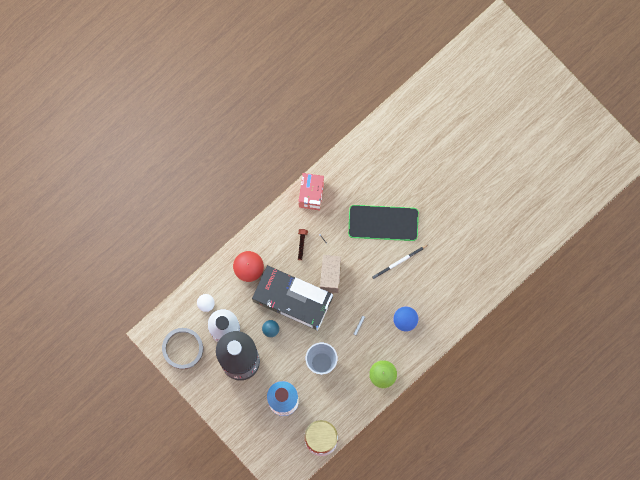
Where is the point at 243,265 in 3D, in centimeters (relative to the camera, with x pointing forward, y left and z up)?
(484.6, 17.3, -5.8)

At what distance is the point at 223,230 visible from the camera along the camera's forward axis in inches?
222.05

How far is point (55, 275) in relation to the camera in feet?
18.45

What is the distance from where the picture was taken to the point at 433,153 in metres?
4.95

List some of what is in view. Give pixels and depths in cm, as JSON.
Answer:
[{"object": "bottle", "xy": [282, 398], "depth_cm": 467.7}]

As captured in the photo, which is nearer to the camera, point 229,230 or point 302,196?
point 302,196

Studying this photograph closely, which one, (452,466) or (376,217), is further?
(452,466)

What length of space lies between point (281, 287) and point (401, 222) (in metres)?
0.32

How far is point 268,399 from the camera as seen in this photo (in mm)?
4728

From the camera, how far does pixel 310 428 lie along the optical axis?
15.564 feet

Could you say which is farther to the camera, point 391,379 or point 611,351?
point 611,351

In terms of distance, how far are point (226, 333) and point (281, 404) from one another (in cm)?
20.4

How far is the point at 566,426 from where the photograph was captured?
5.56 metres

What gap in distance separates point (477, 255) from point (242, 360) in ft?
2.11

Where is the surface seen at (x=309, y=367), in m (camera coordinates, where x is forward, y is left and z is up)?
(4.765, 0.023, -0.283)

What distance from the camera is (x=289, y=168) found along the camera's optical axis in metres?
5.66

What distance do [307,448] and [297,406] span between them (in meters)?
0.10

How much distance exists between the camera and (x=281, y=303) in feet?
15.86
